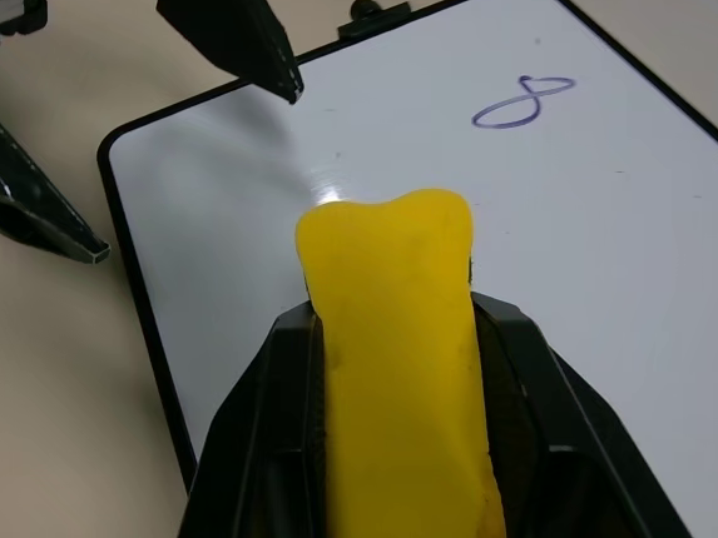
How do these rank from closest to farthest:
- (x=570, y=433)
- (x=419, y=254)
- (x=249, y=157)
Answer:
(x=570, y=433)
(x=419, y=254)
(x=249, y=157)

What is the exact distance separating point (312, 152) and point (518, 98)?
3.29 inches

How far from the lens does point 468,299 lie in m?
0.088

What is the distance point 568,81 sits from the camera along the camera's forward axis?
0.648 feet

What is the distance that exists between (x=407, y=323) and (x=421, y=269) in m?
0.011

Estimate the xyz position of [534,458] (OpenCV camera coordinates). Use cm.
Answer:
(2.2, 2.4, 6.2)

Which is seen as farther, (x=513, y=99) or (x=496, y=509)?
(x=513, y=99)

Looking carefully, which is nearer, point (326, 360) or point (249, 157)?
point (326, 360)

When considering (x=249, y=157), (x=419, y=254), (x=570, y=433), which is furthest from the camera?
(x=249, y=157)

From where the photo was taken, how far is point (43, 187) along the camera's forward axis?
0.098m

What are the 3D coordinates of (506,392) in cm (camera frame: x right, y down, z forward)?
(2.1, 1.8, 7.2)

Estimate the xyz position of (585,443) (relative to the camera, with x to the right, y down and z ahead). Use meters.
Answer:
(0.028, 0.022, 0.061)

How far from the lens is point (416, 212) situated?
9.9cm

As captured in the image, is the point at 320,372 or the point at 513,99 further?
the point at 513,99

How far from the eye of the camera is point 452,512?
0.071 m

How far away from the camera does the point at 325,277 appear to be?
93 millimetres

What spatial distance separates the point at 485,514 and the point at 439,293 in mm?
36

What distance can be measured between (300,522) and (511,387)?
0.034 meters

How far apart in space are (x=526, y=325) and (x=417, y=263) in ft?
0.074

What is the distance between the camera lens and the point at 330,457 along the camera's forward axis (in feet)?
0.252

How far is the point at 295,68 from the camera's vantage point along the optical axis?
142mm

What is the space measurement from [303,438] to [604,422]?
39mm

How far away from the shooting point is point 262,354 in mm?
78
